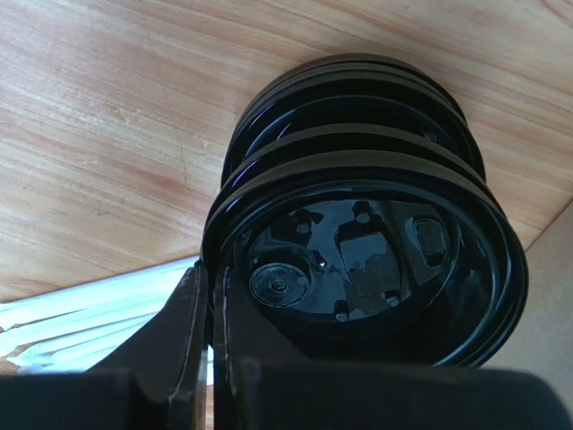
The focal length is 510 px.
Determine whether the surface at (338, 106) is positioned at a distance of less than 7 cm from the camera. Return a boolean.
false
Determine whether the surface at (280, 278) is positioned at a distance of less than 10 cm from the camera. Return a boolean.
false
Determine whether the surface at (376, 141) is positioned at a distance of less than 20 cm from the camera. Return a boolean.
true
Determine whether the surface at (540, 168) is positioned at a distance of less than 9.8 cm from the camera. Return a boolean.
false
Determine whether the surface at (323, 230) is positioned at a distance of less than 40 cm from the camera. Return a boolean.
true
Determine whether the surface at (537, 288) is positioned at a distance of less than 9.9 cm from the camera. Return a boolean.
false
